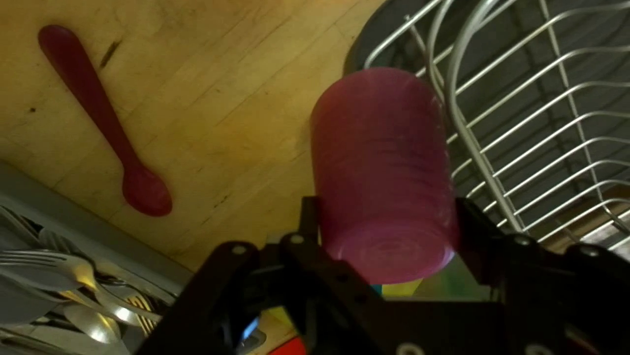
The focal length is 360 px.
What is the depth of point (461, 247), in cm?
15.0
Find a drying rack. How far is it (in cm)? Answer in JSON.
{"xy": [552, 175], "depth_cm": 31.6}
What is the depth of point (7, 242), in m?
0.27
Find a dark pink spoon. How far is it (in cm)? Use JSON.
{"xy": [145, 191], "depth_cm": 28.7}
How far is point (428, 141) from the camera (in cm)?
14.9
